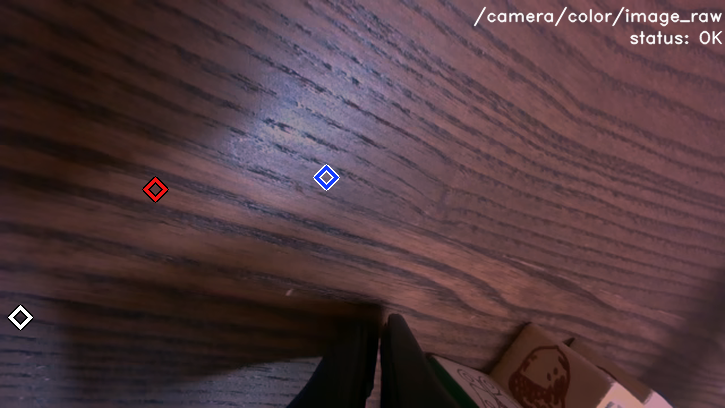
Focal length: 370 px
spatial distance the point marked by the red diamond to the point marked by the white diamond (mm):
32
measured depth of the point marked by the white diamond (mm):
65
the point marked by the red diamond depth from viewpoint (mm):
68
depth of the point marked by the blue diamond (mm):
81
